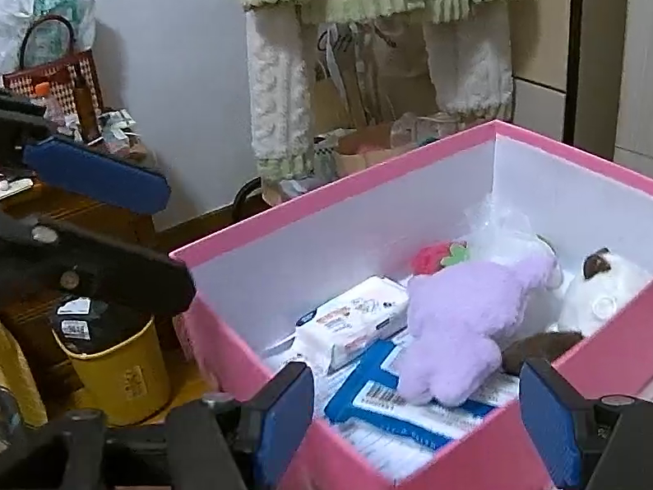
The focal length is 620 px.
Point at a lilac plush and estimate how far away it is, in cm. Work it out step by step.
Pixel: (472, 303)
Opposite edges: (407, 400), (493, 262)
Span in the image = √((493 - 407)² + (400 - 262)²) = 163 px
Physical span ≈ 10.2 cm
Depth = focal length · physical span / span in the image = 620 · 10.2 / 163 = 38.8 cm
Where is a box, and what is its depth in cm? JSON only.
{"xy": [271, 266], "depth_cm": 39.1}
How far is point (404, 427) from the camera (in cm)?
34.1
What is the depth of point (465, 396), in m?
0.337
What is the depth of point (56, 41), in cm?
116.2
